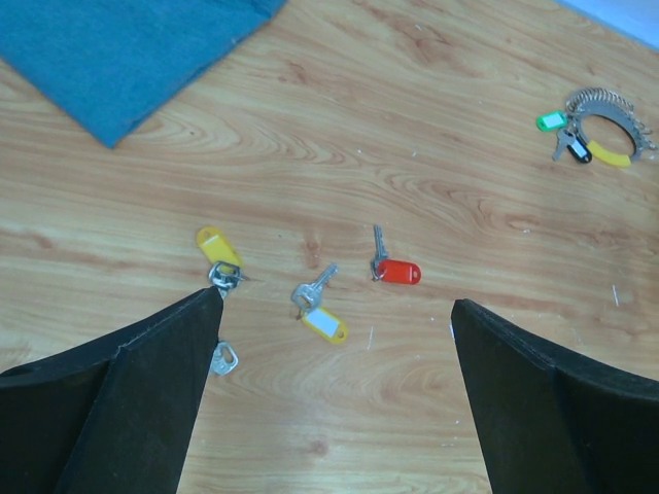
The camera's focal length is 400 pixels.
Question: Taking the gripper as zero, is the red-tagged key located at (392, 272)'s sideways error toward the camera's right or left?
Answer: Right

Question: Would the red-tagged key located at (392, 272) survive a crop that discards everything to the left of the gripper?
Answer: Yes

